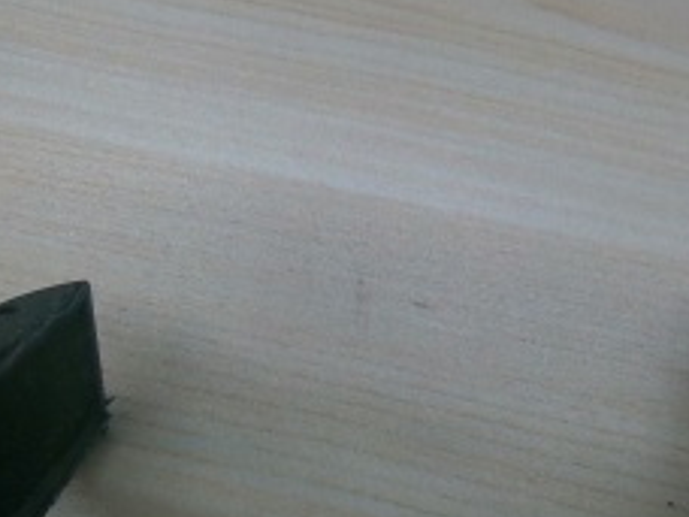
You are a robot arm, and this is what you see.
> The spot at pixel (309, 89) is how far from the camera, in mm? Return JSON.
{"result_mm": 142}
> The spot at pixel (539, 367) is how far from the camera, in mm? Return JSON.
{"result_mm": 116}
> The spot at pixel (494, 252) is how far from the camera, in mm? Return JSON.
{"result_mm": 125}
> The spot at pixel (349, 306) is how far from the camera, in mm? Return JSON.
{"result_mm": 121}
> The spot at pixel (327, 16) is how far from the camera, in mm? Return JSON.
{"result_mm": 150}
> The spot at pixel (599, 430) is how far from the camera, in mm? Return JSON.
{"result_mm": 111}
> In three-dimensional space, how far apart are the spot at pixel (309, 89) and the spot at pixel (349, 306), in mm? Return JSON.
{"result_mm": 50}
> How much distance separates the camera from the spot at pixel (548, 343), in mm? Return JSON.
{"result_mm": 117}
